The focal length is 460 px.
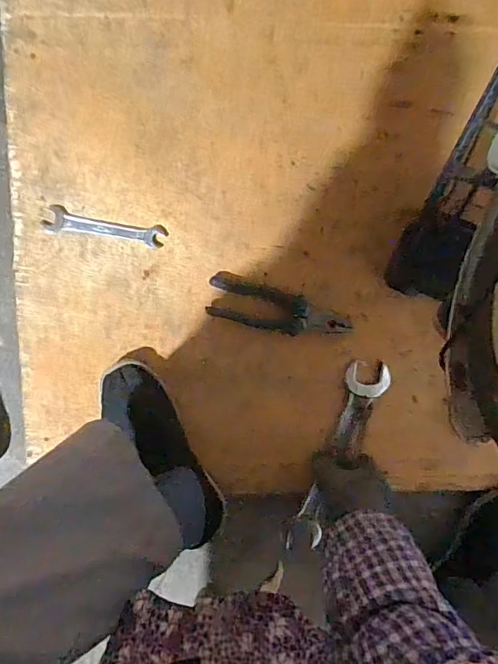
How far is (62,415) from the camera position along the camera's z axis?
63.2cm

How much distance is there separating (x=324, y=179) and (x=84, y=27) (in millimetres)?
363

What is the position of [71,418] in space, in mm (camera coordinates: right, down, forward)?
(-244, 119, 632)

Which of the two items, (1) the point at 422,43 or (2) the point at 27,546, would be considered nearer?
(2) the point at 27,546

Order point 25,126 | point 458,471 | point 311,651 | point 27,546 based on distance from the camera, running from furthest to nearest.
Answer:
1. point 458,471
2. point 25,126
3. point 311,651
4. point 27,546

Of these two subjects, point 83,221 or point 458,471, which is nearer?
point 83,221

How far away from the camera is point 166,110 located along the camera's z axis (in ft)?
1.95

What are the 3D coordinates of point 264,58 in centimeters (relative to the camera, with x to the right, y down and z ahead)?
(2.0, -35.4, 59.5)

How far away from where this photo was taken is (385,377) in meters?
0.63

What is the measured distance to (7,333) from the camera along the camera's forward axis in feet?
2.12

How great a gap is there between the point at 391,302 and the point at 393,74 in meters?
0.30

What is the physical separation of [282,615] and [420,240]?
19.25 inches

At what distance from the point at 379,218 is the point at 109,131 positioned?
37.3 cm

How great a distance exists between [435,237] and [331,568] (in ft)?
1.34

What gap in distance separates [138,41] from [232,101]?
0.14 metres

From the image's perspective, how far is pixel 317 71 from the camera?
0.60m

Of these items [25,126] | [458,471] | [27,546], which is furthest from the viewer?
[458,471]

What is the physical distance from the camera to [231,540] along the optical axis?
67.9cm

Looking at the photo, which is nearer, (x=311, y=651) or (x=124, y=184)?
(x=311, y=651)

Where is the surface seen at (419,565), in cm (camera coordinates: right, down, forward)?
(16.4, 22.4, 44.1)

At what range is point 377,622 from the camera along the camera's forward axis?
0.39 m

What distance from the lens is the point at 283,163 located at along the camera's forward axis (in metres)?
0.61

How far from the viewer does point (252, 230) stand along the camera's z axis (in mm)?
617
